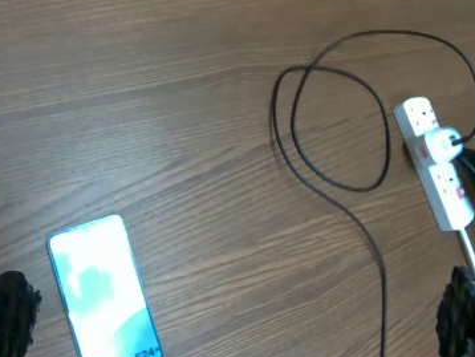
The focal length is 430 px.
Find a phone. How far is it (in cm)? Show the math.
Position in the image: (101, 288)
Edge pixels: (67, 313), (142, 290)
Span in the image = sqrt((142 - 67)^2 + (313 - 290)^2) = 78 px
Actual span: about 7.4 cm
Distance = focal length * actual span / span in the image = 430 * 7.4 / 78 = 40.8 cm
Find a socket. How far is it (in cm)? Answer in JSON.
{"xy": [449, 202], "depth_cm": 64.7}
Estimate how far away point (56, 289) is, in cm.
42.6
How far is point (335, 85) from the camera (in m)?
0.648
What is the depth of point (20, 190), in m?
0.436
